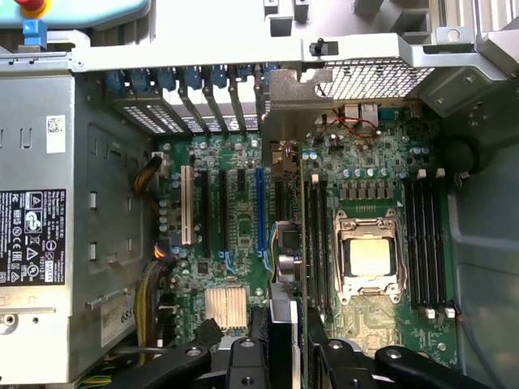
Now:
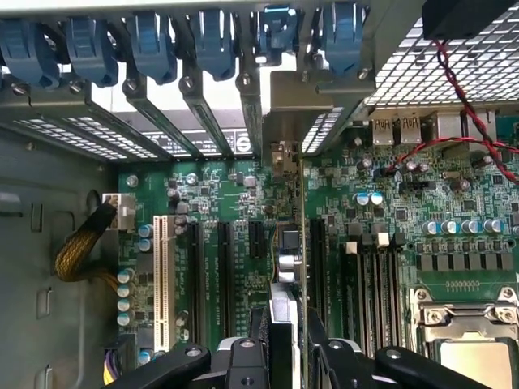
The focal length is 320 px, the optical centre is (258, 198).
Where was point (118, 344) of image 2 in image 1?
[161, 239]
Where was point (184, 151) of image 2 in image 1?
[199, 129]
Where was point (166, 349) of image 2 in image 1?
[189, 243]
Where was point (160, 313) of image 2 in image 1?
[185, 222]
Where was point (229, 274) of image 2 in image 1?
[225, 202]
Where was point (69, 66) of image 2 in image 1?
[153, 82]
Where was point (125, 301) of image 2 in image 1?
[164, 217]
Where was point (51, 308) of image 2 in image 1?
[131, 208]
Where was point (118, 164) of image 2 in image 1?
[158, 137]
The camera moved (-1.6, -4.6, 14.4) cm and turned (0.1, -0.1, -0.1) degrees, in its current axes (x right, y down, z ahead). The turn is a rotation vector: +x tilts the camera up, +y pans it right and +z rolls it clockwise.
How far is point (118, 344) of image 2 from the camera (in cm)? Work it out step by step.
Same point in image 1: (161, 239)
Lens distortion: small
Corrected for the turn = (161, 239) rotated by (-0.1, 0.1, 0.1) degrees = (162, 239)
Disparity in y = 239 - 344 = -105 px
Pixels from centre = 239 - 198 = 41 px
Depth = (focal length · move down - pixels from centre · move ahead) / disparity = (320 · (-4.6) - 41 · 14.4) / (-105) = (-1472 - 590.4) / (-105) = -2062.4 / (-105) = 19.6 cm
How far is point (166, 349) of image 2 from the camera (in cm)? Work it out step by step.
Same point in image 1: (189, 243)
Lens distortion: small
Corrected for the turn = (189, 243) rotated by (-0.1, 0.1, 0.1) degrees = (189, 243)
Disparity in y = 243 - 349 = -106 px
Pixels from centre = 243 - 198 = 45 px
Depth = (focal length · move down - pixels from centre · move ahead) / disparity = (320 · (-4.6) - 45 · 14.4) / (-106) = (-1472 - 648) / (-106) = -2120 / (-106) = 20.0 cm
